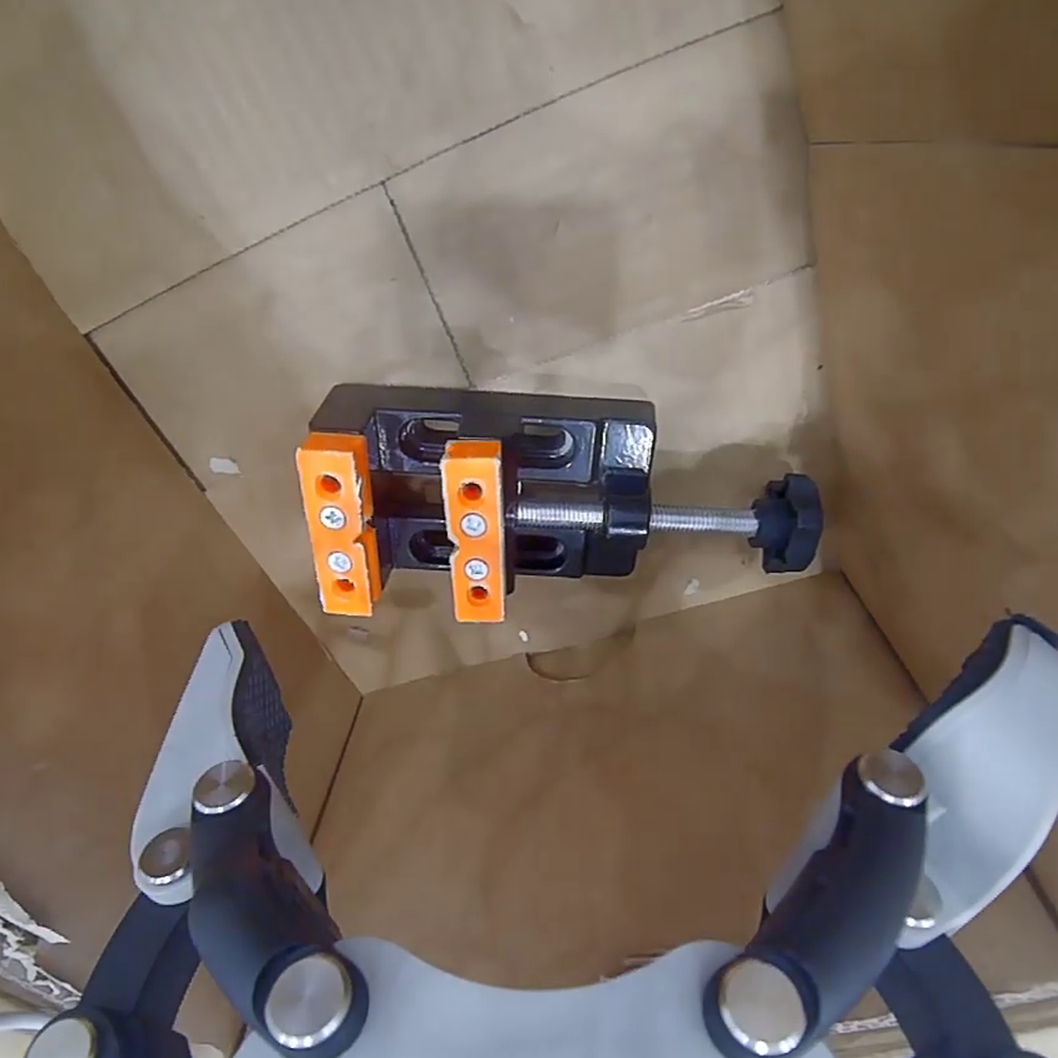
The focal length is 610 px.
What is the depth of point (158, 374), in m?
0.202
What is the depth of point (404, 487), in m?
0.199
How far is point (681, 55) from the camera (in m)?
0.148
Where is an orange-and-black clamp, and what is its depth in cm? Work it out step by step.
Position in the image: (562, 466)
Endpoints: (302, 495), (823, 524)
Size in pixels = √((823 − 302)² + (524 − 495)²) = 522 px
Real size ≈ 15.6 cm
Depth = focal length × real size / size in pixels = 610 × 15.6 / 522 = 18.2 cm
